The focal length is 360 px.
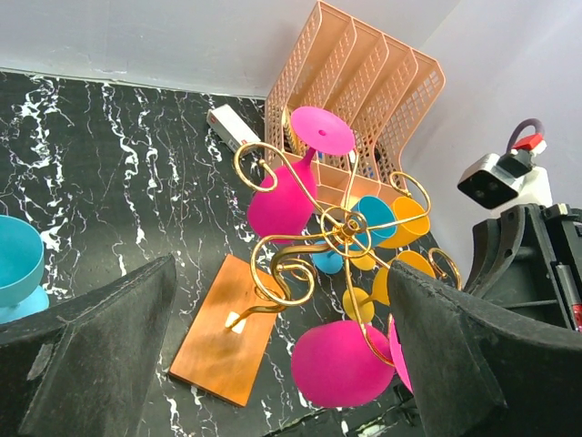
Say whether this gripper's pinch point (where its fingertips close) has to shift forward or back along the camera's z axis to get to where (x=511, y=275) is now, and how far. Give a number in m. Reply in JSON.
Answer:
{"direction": "forward", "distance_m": 0.117}

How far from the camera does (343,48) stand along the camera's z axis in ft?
2.45

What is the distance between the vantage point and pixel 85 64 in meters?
0.70

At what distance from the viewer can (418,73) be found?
83.5cm

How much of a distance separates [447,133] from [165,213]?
2.388ft

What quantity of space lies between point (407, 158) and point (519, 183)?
0.76 meters

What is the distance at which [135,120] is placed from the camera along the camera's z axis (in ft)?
2.30

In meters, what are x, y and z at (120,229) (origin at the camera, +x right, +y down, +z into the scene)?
(-0.265, 0.014, 0.574)

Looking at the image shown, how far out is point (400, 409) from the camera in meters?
0.63

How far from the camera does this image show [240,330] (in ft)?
1.82

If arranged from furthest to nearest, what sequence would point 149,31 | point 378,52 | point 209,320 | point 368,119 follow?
1. point 368,119
2. point 378,52
3. point 149,31
4. point 209,320

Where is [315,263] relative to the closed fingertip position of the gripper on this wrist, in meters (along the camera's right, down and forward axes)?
(0.063, 0.066, 0.564)

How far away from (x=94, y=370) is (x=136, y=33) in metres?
0.76

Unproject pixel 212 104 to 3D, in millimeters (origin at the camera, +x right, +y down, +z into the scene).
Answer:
(-166, -269, 820)

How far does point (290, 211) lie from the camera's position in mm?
446

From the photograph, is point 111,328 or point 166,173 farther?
point 166,173

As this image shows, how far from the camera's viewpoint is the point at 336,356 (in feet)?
1.04

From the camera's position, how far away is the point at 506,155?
11.83 inches

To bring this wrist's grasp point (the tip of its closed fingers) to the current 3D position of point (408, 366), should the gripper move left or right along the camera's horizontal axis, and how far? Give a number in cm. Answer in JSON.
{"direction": "right", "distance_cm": 4.5}

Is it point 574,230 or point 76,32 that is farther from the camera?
point 76,32

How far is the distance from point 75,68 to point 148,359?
759 mm

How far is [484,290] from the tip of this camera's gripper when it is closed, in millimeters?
188

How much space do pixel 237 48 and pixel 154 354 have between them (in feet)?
2.62

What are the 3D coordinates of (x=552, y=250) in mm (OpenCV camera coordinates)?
(200, 22, 263)

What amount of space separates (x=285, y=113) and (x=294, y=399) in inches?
22.21

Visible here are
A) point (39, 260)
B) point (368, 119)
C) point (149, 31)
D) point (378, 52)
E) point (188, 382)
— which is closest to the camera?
point (39, 260)

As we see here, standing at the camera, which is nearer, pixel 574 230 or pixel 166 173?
pixel 574 230
